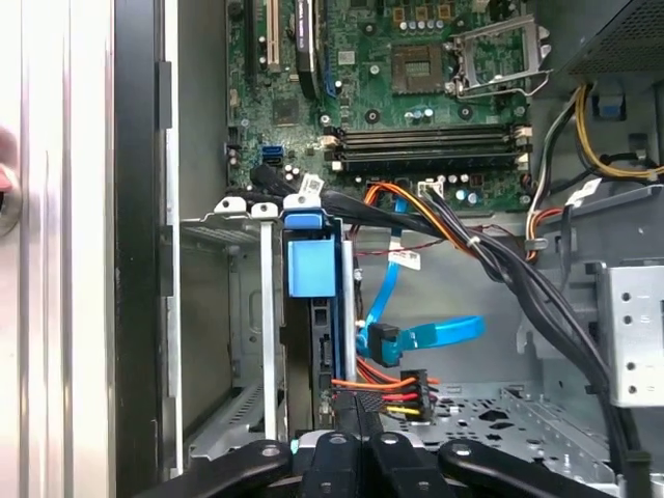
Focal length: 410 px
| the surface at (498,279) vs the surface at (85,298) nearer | the surface at (498,279) |
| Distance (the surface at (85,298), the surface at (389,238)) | 27.1 cm |
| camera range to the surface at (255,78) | 33.9 cm |
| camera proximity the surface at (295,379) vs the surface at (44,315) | the surface at (295,379) |
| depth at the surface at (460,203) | 32.8 cm |
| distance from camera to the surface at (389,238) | 29.0 cm |
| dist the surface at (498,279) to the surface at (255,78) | 24.6 cm |
